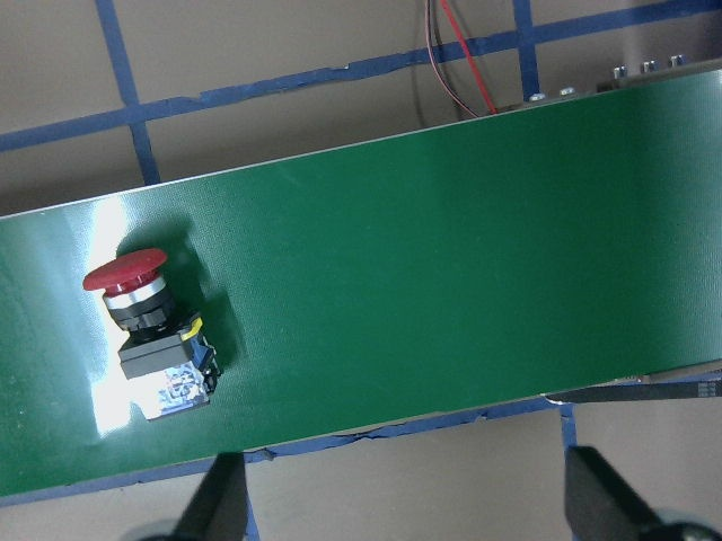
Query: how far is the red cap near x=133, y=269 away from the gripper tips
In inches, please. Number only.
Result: 6.1
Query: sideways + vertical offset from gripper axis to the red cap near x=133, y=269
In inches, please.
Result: 4.7 to the left, 1.9 up
